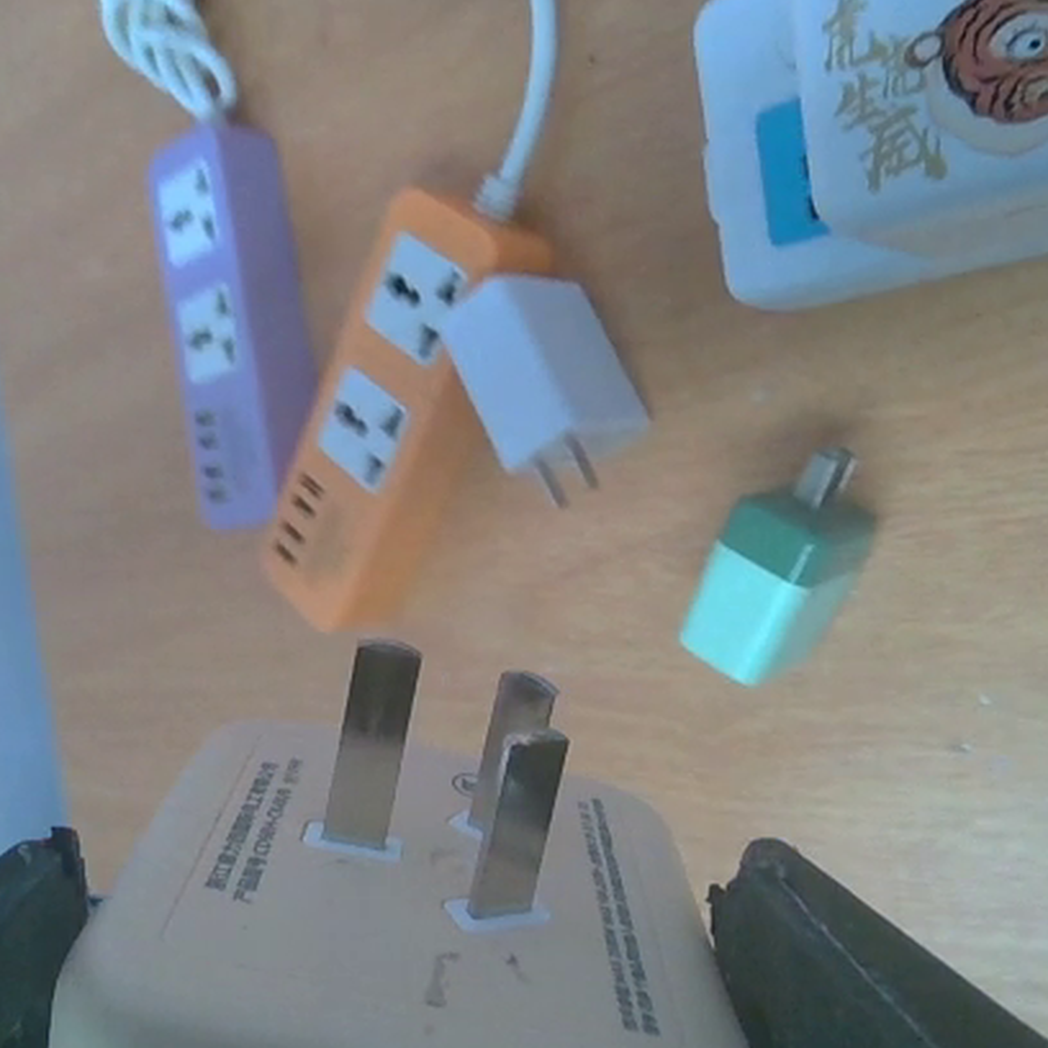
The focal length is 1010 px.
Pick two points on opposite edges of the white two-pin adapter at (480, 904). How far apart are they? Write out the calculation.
True span ≈ 5.7 cm
Edge pixels: (104, 904), (694, 904)
Span in the image = 694 − 104 = 590 px
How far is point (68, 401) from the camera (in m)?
0.542
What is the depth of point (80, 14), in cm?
49.3
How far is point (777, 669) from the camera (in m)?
0.264
